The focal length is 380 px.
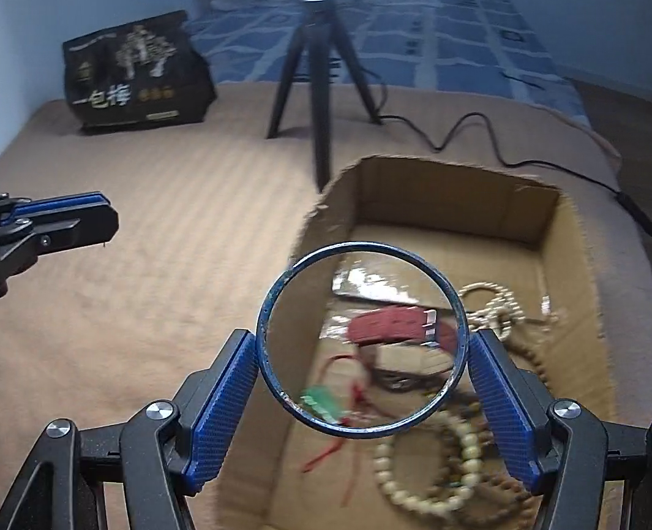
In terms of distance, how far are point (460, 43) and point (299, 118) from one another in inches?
17.46

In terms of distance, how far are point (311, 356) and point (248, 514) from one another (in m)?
0.107

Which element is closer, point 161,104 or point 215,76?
point 161,104

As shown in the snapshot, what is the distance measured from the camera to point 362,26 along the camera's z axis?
0.723 meters

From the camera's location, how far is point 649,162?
84.0 cm

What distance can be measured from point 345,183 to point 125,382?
0.217 metres

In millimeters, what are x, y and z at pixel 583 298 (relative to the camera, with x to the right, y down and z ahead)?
(152, 23, 186)

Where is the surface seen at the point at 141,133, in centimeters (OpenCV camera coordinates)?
(-26.1, -17.5, 45.8)

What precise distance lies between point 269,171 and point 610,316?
1.122ft

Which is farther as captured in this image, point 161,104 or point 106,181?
point 161,104

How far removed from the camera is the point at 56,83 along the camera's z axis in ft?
1.928

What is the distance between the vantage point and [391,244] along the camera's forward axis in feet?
0.938

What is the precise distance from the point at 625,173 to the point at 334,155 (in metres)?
0.970

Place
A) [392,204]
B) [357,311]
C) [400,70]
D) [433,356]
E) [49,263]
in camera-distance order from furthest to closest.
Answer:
[400,70]
[49,263]
[392,204]
[357,311]
[433,356]

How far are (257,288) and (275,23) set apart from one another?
0.773 m

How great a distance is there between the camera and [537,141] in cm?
37.5

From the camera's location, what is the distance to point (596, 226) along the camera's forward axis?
0.961 ft

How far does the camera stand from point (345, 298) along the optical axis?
0.261 m

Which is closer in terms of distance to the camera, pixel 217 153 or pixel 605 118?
pixel 217 153

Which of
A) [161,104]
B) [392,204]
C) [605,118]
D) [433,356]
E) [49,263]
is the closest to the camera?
[433,356]

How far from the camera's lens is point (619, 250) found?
27.3 centimetres

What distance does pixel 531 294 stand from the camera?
242mm

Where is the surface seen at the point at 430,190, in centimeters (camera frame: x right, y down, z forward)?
(7.8, -5.5, 27.2)
